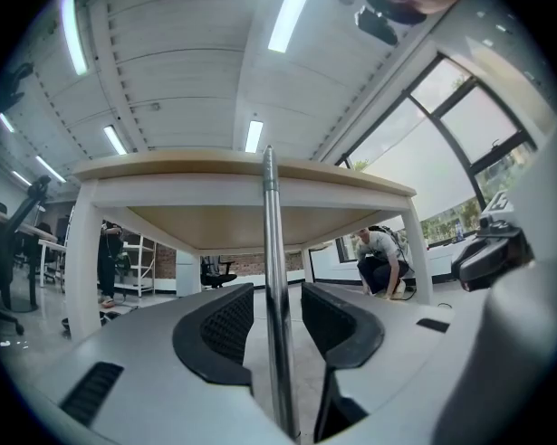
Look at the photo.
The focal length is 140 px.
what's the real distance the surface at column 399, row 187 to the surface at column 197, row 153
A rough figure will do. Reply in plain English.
Roughly 51 cm.
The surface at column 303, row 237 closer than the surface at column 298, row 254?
Yes
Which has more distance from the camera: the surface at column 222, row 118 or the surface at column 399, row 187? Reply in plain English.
The surface at column 222, row 118 is the more distant one.
